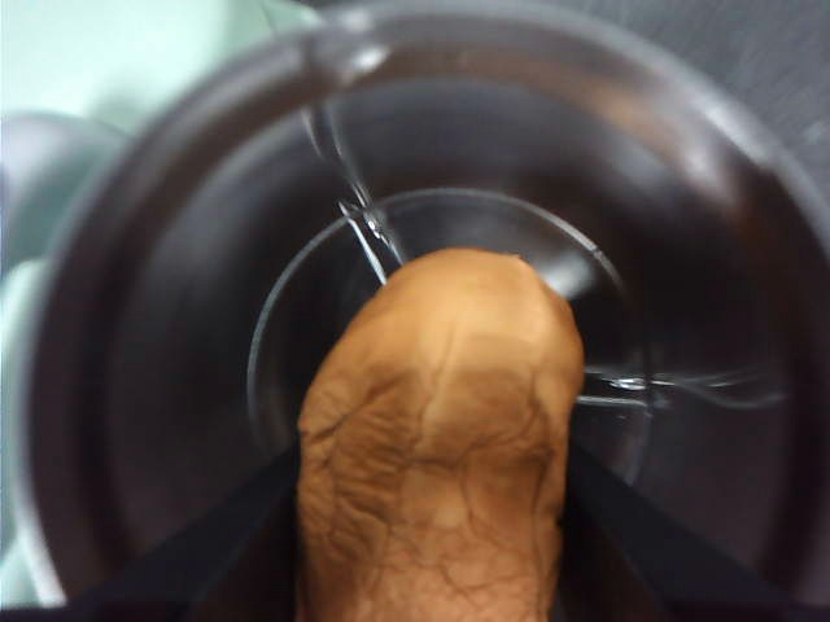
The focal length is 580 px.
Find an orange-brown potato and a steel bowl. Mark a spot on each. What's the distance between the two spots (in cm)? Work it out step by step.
Orange-brown potato: at (441, 428), depth ≈ 9.3 cm
Steel bowl: at (156, 324), depth ≈ 15.1 cm
Difference in the image plane ≈ 7.3 cm
Depth difference = 15.1 - 9.3 = 5.8 cm
Distance = sqrt(difference in the image plane^2 + depth difference^2) = sqrt(7.3^2 + 5.8^2) = 9.3 cm
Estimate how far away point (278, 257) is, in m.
0.163
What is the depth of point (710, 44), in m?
0.234
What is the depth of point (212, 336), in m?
0.161
